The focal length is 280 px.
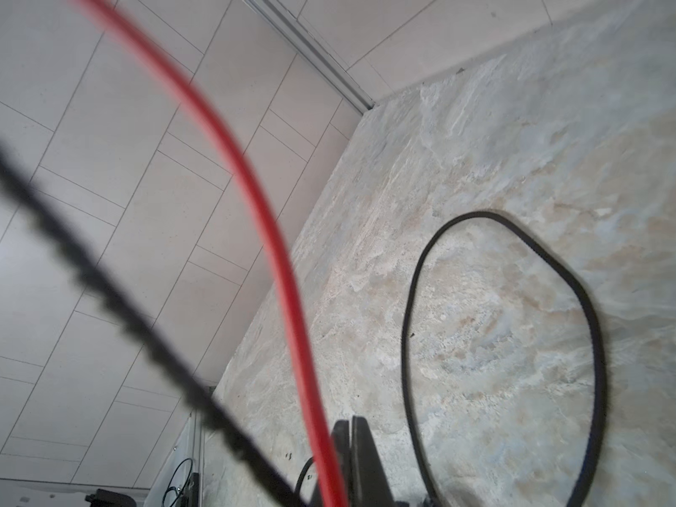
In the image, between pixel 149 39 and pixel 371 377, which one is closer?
pixel 371 377

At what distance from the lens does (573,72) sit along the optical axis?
24.1 cm

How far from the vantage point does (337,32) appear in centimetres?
54.3

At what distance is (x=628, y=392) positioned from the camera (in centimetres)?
12.8

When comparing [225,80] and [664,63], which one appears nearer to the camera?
[664,63]

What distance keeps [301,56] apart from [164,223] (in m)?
0.426

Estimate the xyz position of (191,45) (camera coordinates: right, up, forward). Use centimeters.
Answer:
(-26.6, 35.3, 55.8)

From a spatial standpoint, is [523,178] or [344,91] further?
[344,91]

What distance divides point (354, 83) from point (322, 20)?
0.129 meters

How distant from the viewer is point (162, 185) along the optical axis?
0.586 meters

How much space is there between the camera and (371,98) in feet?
2.151

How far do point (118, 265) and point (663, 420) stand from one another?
0.745 m

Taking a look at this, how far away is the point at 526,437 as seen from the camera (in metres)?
0.151

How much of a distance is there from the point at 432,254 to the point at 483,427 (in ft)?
0.479

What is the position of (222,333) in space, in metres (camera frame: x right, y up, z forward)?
(-0.274, -0.181, 0.681)

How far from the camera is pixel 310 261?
1.689 feet

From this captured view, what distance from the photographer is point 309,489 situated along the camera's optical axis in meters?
0.267
